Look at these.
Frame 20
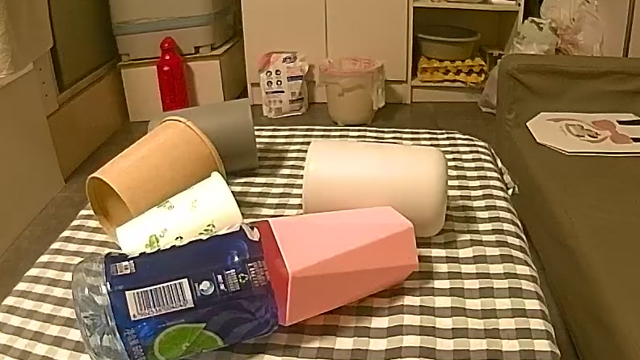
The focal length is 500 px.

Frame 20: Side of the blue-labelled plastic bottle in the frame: left.
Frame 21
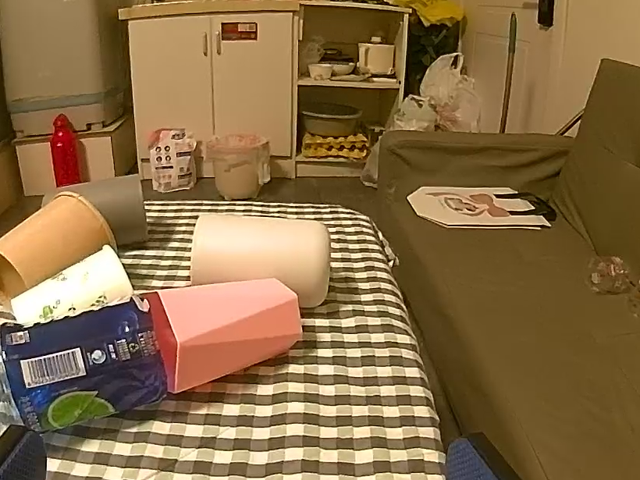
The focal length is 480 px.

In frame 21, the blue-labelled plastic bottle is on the left.
